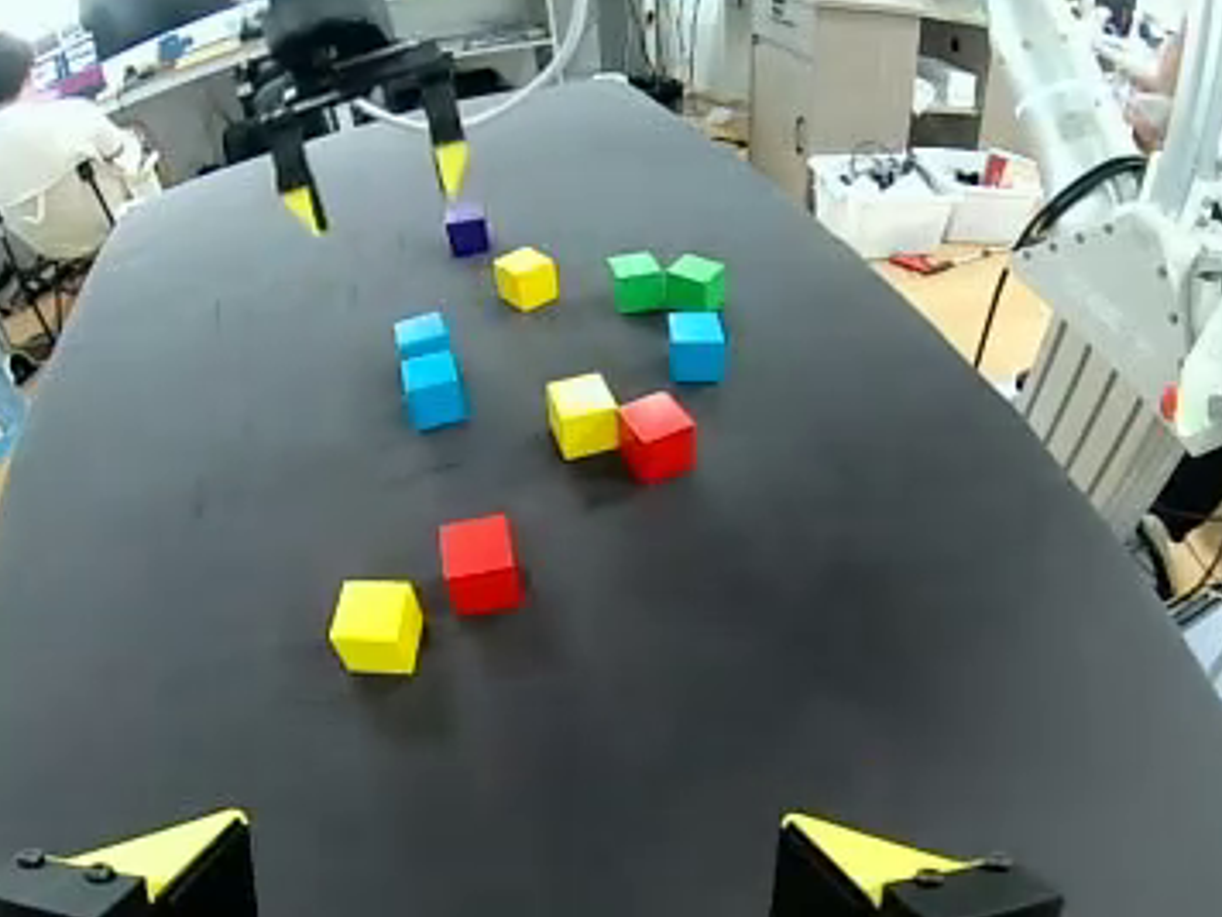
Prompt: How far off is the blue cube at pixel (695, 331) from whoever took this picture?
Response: 15.4in.

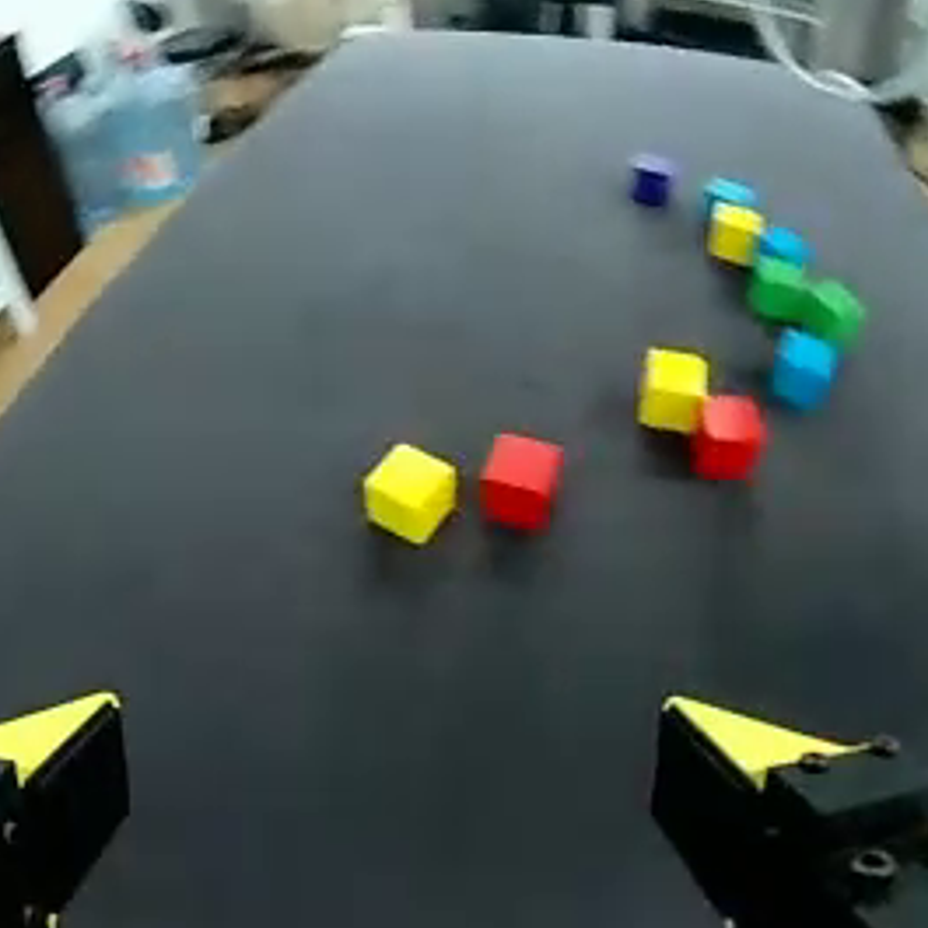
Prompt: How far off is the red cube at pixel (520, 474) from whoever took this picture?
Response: 13.5in.

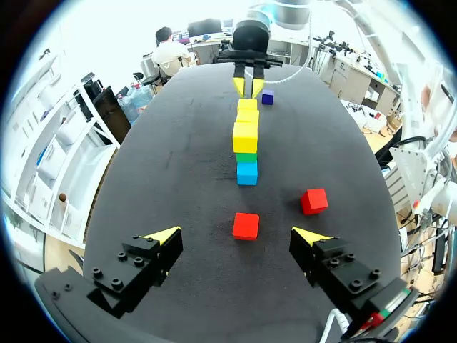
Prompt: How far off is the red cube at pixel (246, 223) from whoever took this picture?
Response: 7.1in.

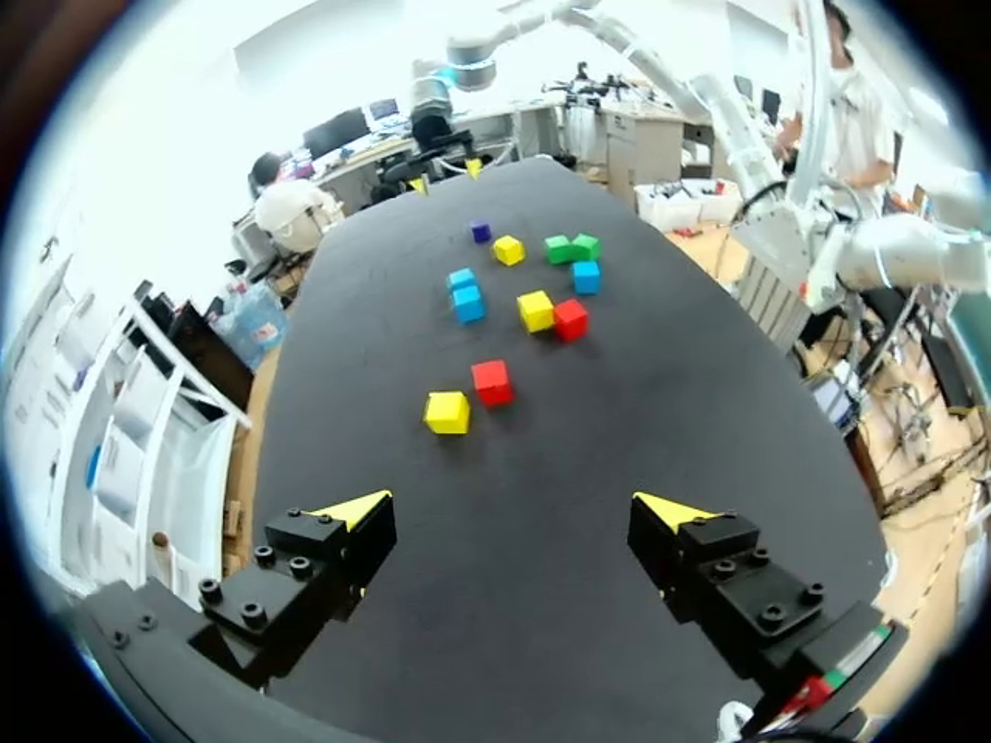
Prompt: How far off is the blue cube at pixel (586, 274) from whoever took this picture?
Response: 15.2in.

